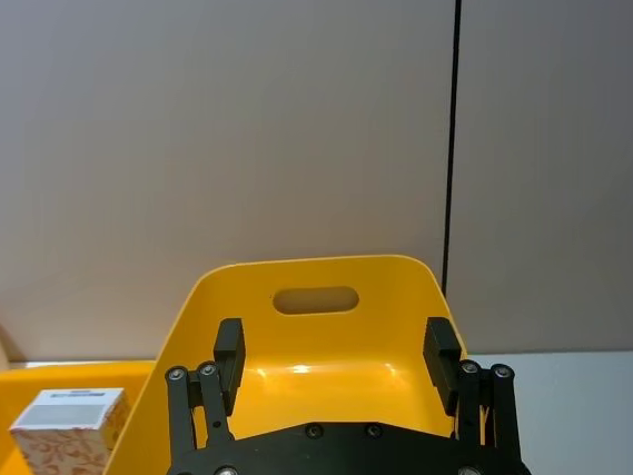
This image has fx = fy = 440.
What's the distance from my viewpoint to the point at (73, 428)?
A. 138 millimetres
B. 266 millimetres
Answer:
B.
Estimate depth: the point at (332, 208).
A. 202 millimetres
B. 109 millimetres
C. 59 millimetres
D. 374 millimetres
Answer:
D.
Give me the depth of the point at (223, 387).
A. 148 millimetres
B. 87 millimetres
C. 31 millimetres
D. 52 millimetres
Answer:
A.
What depth does the camera see the point at (297, 278) at?
A. 186 millimetres
B. 401 millimetres
Answer:
B.
How far away from the viewer does the point at (324, 168) sit?
A. 560 millimetres
B. 357 millimetres
C. 878 millimetres
Answer:
B.
From the viewpoint of this shot, is the point at (188, 362) under 770 millimetres away?
A. Yes
B. No
Answer:
A.
Distance from camera to the point at (360, 196): does it exceed 200 millimetres?
A. Yes
B. No
Answer:
A.
